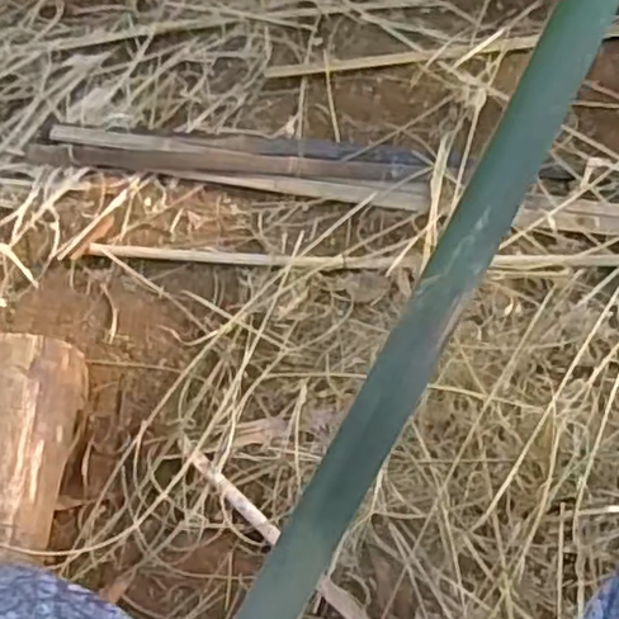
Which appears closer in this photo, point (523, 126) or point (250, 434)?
point (523, 126)

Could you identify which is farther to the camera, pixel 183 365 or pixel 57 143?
pixel 57 143

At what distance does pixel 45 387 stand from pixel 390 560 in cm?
43.0

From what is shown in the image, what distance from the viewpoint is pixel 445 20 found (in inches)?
48.42

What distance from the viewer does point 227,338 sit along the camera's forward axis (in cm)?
99.2

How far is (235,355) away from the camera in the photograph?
0.984 m

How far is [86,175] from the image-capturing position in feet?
3.773

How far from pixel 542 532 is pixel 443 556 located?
0.112 metres

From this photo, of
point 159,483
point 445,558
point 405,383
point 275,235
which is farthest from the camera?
point 275,235

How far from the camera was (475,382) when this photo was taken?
2.897 ft

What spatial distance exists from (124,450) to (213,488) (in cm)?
13.1

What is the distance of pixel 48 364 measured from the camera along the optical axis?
907mm

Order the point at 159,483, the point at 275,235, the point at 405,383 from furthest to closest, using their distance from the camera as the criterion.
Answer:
the point at 275,235
the point at 159,483
the point at 405,383

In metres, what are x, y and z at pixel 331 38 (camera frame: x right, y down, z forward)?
(0.038, -0.405, 1.240)

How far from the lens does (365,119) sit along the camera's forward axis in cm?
116.3

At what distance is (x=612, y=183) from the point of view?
103.6 cm

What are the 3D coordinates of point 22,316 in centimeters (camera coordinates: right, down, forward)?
(-37.6, 1.5, 106.8)

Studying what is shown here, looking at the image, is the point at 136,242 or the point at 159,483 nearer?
the point at 159,483

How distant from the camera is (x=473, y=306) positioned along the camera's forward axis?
97.3 centimetres

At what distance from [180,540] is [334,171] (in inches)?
21.30

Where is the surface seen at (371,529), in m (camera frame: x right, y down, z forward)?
(0.070, 0.251, 0.855)

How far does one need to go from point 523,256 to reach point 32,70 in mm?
776

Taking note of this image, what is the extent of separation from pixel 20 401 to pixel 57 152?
43.6cm
